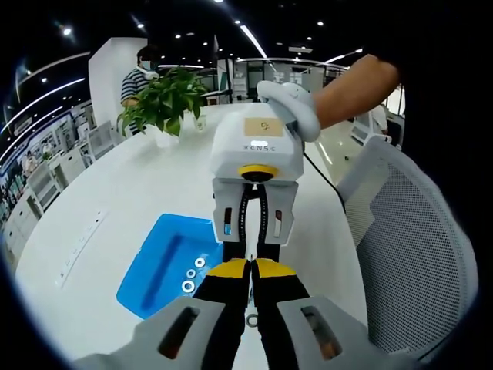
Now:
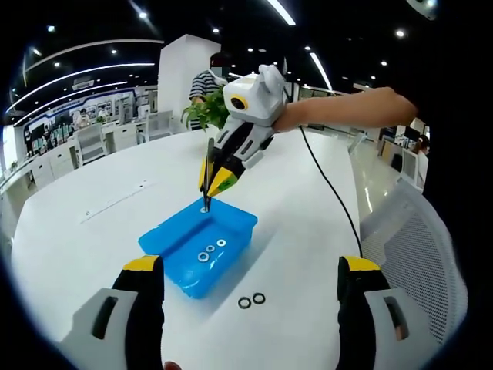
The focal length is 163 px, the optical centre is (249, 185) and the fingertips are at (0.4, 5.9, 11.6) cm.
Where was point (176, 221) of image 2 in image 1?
[145, 254]
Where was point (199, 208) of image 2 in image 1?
[160, 231]
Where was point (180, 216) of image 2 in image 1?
[147, 246]
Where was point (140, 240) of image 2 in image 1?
[118, 293]
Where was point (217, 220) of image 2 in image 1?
[185, 237]
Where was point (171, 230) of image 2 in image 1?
[144, 268]
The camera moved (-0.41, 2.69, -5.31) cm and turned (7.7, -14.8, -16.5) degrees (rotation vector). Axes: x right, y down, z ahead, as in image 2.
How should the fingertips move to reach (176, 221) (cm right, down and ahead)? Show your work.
Match in image 1: (145, 254)
Lens distortion: too large to triangulate
Depth by eye ≈ 25.8 cm
Right of the camera ≈ -12.8 cm
Down from the camera ≈ 6.3 cm
Offset = (right, down, depth) - fingertips = (-12.8, 6.3, 25.8) - (0.4, 5.9, 11.6) = (-13.2, 0.4, 14.2) cm
If I closed now, would that point be between the fingertips? no
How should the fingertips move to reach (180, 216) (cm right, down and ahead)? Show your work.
Match in image 1: (147, 246)
Lens distortion: too large to triangulate
Depth by eye ≈ 26.6 cm
Right of the camera ≈ -12.2 cm
Down from the camera ≈ 5.4 cm
Offset = (right, down, depth) - fingertips = (-12.2, 5.4, 26.6) - (0.4, 5.9, 11.6) = (-12.6, -0.5, 15.0) cm
If I closed now, would that point be between the fingertips? no
